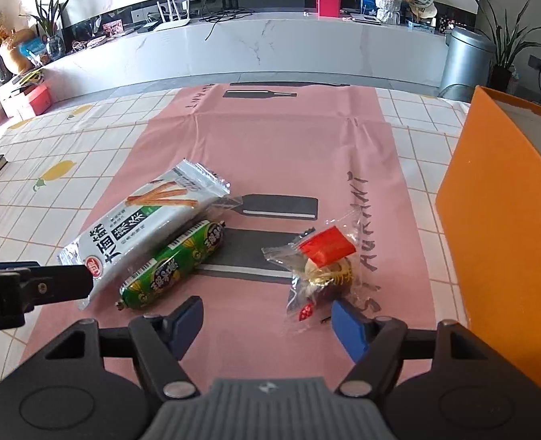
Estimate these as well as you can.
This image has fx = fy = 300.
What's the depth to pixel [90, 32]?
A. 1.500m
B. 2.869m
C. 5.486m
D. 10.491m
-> A. 1.500m
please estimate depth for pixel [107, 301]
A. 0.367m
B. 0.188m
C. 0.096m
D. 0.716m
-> B. 0.188m
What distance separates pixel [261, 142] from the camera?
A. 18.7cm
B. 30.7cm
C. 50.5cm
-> B. 30.7cm
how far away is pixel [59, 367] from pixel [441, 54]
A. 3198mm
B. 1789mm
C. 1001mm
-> B. 1789mm
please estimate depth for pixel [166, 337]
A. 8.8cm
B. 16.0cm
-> A. 8.8cm
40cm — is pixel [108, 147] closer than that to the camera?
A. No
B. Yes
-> B. Yes
